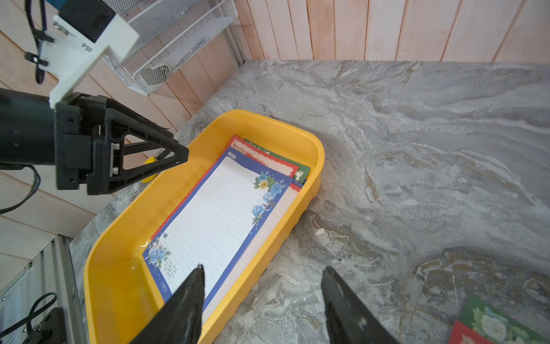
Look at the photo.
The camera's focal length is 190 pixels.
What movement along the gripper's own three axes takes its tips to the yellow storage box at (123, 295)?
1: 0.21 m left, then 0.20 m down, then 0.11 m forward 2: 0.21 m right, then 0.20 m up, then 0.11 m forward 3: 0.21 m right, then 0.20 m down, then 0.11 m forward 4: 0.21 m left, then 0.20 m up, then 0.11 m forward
1
